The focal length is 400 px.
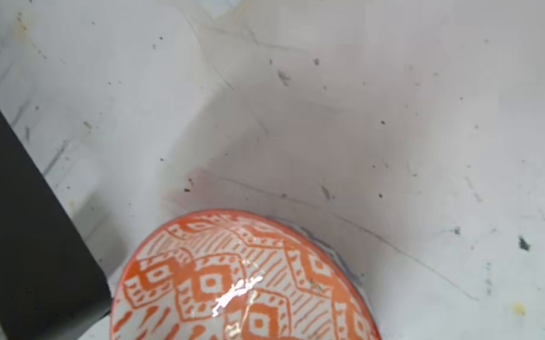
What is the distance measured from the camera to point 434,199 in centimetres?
16.6

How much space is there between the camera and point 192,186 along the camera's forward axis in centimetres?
21.8

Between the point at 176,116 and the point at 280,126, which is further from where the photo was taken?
the point at 176,116

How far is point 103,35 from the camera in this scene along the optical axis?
231 millimetres

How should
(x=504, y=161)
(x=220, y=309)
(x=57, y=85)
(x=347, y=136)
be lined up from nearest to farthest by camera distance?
(x=504, y=161)
(x=347, y=136)
(x=220, y=309)
(x=57, y=85)

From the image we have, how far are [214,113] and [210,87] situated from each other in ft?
0.040

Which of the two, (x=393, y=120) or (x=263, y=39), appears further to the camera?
(x=263, y=39)

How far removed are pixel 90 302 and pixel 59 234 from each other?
3.6 centimetres

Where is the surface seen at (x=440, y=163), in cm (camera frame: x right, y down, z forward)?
(7.2, -0.2, 16.4)

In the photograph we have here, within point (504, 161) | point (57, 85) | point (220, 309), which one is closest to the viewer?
point (504, 161)

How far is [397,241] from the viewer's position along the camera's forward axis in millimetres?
175

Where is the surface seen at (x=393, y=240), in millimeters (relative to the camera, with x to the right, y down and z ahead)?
(56, 30, 176)

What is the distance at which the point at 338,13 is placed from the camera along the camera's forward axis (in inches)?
6.91

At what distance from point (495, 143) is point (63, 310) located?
0.201 meters

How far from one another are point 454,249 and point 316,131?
0.079 m

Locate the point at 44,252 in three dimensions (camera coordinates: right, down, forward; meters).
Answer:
(-0.106, 0.036, 0.201)

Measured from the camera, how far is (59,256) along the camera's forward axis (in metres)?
0.204

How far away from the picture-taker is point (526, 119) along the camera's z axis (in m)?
0.148

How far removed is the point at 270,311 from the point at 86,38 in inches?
6.80

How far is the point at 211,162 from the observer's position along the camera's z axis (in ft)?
0.693

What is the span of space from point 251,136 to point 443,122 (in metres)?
0.091

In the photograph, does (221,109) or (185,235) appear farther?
(221,109)

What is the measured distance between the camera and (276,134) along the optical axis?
7.64 inches
